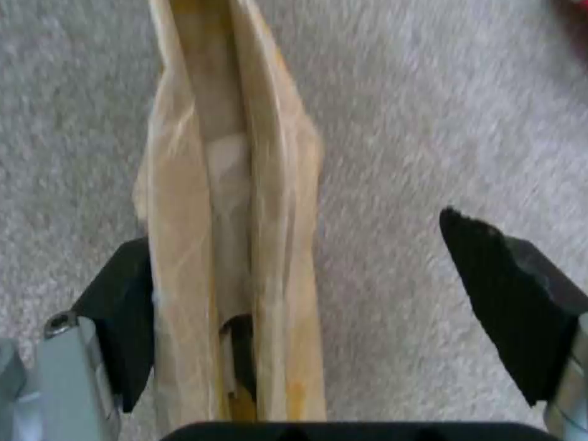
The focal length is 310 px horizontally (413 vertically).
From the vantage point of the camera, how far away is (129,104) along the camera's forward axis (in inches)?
4.83

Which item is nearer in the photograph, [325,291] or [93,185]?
[93,185]

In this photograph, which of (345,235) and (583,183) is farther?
(583,183)

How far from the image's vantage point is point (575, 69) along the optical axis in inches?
7.00

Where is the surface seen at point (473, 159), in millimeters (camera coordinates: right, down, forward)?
(97, -25, 164)

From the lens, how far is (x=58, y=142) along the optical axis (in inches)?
4.60

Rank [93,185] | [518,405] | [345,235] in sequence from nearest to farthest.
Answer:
[93,185]
[345,235]
[518,405]

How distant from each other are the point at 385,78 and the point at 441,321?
10.1 centimetres

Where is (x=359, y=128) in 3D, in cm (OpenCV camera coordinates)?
(3.1, -3.3, 14.7)

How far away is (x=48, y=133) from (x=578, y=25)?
272mm

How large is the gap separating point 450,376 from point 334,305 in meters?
0.08

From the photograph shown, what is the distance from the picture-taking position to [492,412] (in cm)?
17.9

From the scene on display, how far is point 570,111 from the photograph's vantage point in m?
0.18

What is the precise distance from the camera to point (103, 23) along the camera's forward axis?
118 millimetres

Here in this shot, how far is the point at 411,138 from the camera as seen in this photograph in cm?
15.4

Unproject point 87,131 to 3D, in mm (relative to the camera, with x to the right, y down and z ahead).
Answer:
(-80, -26, 119)

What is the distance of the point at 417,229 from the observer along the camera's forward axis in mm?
158

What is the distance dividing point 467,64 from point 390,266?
0.292ft

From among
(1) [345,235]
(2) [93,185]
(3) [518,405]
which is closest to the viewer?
(2) [93,185]

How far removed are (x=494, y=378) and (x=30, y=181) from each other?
23.9cm

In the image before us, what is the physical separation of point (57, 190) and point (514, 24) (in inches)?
8.94

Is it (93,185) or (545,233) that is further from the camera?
(545,233)

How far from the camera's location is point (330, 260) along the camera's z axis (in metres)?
0.15
